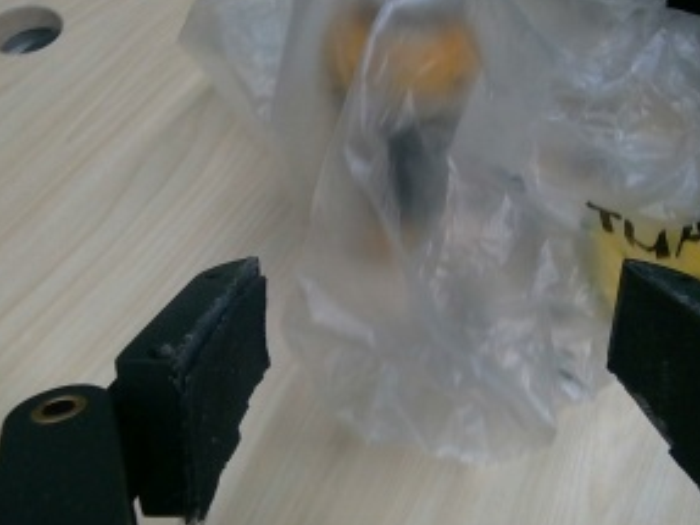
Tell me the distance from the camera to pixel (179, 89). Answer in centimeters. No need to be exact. ~35 cm.
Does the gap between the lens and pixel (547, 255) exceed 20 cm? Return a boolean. True
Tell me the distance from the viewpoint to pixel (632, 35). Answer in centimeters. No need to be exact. ~26 cm.
